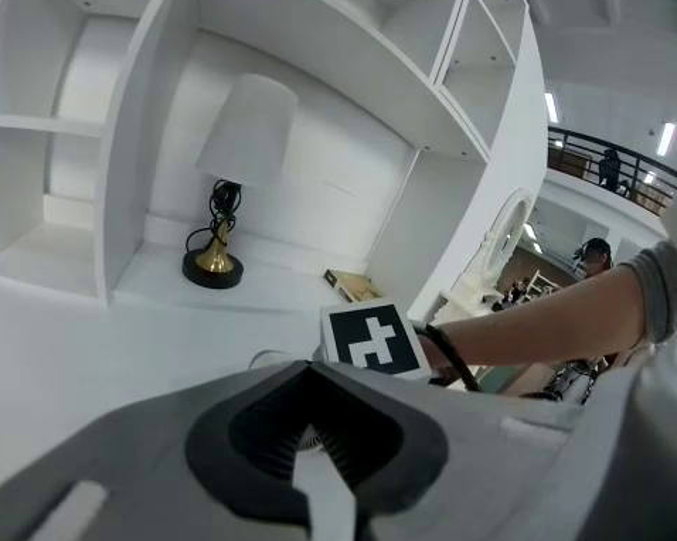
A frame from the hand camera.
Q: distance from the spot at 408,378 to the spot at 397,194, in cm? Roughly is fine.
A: 68cm.
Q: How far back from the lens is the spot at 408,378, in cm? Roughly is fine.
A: 13cm.
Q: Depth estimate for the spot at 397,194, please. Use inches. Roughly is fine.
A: 28in.
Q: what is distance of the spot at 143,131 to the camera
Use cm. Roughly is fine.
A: 21cm.
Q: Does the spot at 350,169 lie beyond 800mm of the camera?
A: No.
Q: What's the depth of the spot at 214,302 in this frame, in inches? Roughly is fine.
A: 14in.
